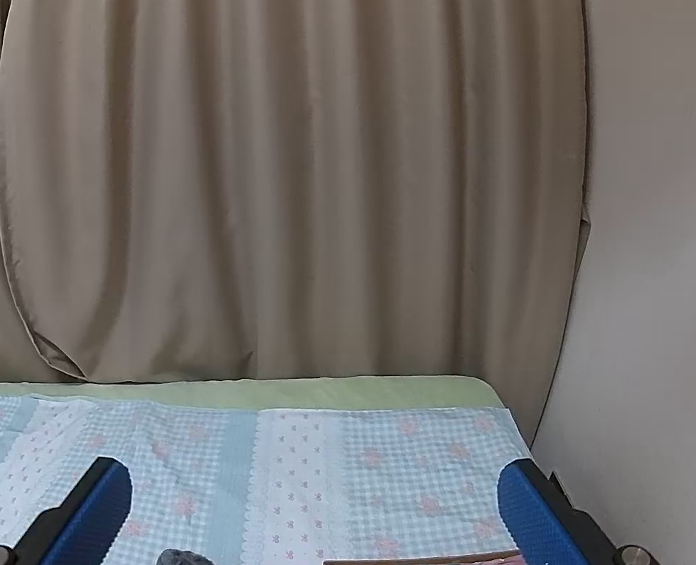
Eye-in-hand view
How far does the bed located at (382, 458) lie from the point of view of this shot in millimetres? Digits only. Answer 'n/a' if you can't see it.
759
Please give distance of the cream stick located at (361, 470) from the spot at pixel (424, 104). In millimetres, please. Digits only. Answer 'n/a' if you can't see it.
n/a
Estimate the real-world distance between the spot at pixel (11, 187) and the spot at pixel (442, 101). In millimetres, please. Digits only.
921
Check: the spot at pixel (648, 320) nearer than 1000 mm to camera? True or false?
True.
